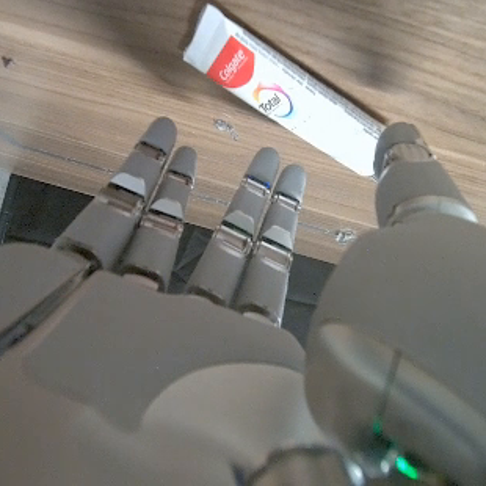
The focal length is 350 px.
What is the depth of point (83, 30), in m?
0.17
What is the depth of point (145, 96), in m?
0.21
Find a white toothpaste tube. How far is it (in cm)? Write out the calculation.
Position in the image: (226, 54)
Edge pixels: (270, 116), (303, 69)
Apparent size = √((303 − 270)² + (116 − 69)²) = 57 px
True size ≈ 2.4 cm
Depth = focal length × true size / apparent size = 350 × 2.4 / 57 = 14.7 cm
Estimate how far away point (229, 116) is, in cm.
20.9
